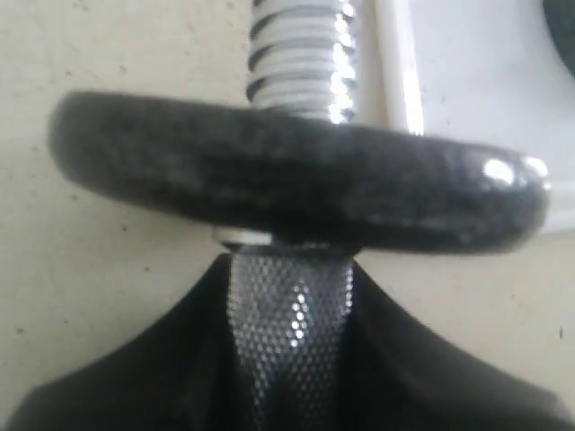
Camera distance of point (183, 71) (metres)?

0.150

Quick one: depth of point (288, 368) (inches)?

3.5

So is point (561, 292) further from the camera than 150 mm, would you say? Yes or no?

Yes.

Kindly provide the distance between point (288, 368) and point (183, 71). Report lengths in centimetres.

10.5

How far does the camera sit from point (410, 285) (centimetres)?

16.7

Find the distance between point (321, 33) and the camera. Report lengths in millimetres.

90

